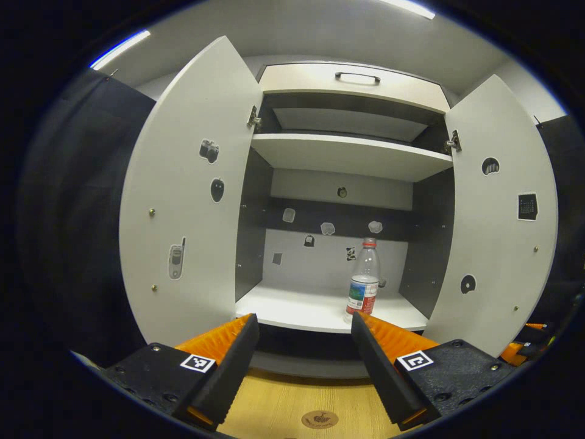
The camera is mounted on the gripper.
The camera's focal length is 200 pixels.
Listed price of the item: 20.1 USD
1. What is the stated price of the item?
20.1 USD
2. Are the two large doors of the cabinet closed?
No, they are open.
3. Please tell me the depth of the bottle near x=365, y=281 as seen from the camera.
361 mm
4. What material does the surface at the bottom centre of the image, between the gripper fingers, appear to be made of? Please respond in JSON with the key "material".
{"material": "wood"}
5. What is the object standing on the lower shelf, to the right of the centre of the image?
A clear plastic bottle
6. From the camera, how far is the small stickers near x=328, y=228?
647 mm
